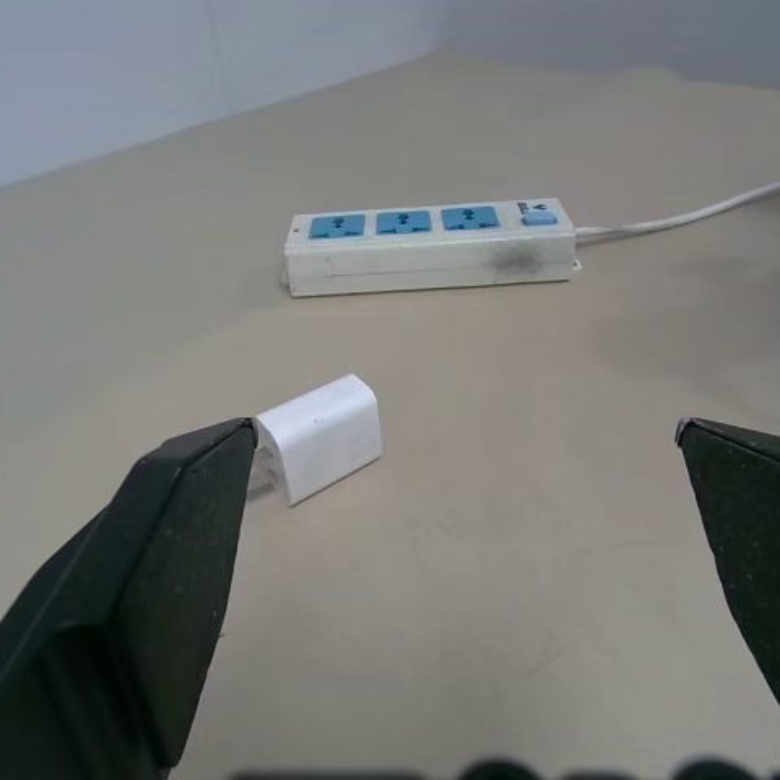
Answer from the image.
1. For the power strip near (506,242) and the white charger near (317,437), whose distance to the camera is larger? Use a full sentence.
Checking the power strip near (506,242) against the white charger near (317,437), the farther from the camera turns out to be the power strip.
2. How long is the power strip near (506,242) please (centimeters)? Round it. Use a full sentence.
Based on the photo, the length of the power strip near (506,242) is estimated at 17 centimeters.
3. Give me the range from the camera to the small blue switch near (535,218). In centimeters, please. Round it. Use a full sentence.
The small blue switch near (535,218) appears at a camera distance of 40 centimeters.
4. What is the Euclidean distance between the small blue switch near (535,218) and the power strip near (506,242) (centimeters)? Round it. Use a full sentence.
Going straight from the small blue switch near (535,218) to the power strip near (506,242) covers 3 centimeters.
